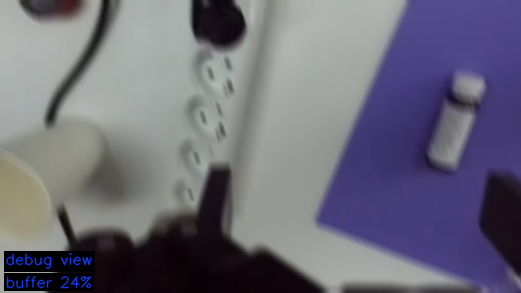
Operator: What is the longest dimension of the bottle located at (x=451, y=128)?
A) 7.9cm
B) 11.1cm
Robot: A
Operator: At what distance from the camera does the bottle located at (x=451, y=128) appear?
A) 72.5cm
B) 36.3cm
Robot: B
